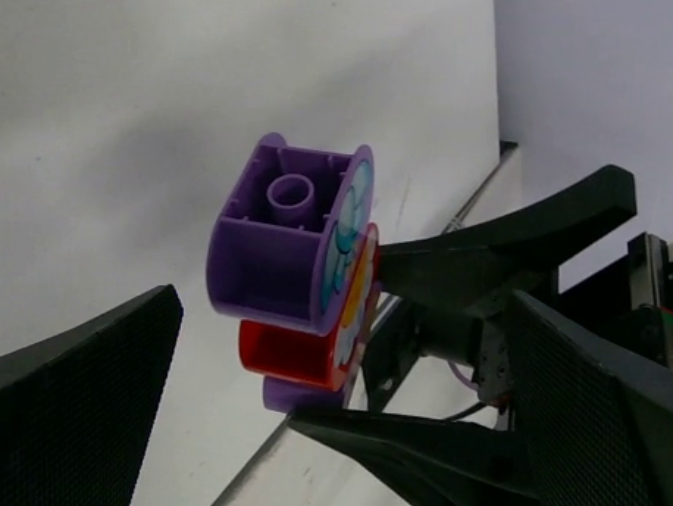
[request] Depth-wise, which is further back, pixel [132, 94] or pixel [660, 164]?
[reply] pixel [660, 164]
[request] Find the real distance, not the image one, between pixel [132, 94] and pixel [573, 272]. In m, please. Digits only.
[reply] 0.648
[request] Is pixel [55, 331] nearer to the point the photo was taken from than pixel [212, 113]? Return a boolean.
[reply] True
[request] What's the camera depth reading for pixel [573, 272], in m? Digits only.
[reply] 0.755
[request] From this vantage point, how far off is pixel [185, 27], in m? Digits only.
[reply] 0.277
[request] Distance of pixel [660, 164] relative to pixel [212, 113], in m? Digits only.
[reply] 0.525
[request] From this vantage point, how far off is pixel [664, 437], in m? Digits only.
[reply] 0.068
